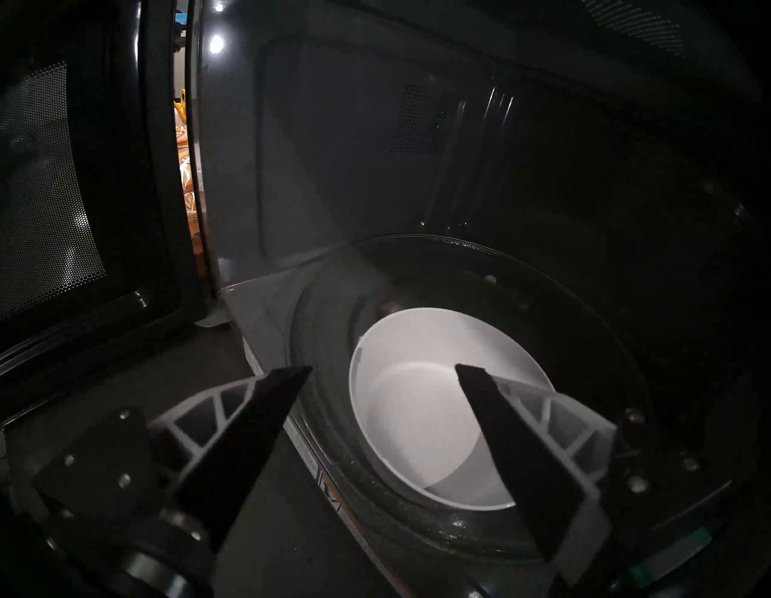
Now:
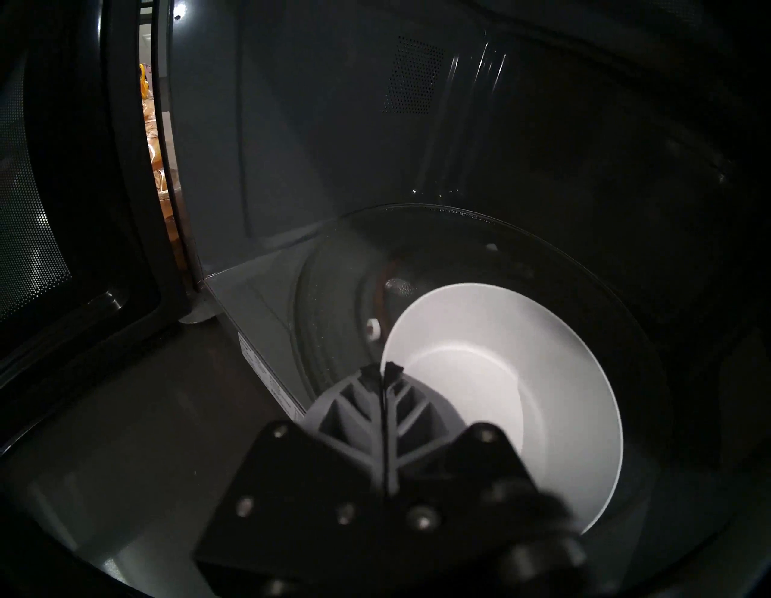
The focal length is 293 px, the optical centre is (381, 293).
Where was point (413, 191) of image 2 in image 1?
[422, 223]
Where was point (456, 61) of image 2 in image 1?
[462, 104]
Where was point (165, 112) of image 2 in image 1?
[196, 142]
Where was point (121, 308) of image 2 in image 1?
[145, 306]
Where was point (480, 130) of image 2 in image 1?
[488, 168]
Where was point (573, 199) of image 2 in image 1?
[575, 237]
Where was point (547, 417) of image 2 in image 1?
hidden
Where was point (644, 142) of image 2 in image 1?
[645, 180]
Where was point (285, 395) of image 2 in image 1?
hidden
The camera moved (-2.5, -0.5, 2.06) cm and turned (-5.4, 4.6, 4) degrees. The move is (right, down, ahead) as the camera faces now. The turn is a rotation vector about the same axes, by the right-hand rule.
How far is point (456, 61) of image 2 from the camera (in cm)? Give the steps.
Same point in image 1: (462, 104)
Lens distortion: too large to triangulate
Depth ≈ 27.3 cm
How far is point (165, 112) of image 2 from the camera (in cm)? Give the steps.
Same point in image 1: (196, 142)
Lens distortion: too large to triangulate
Depth ≈ 13.7 cm
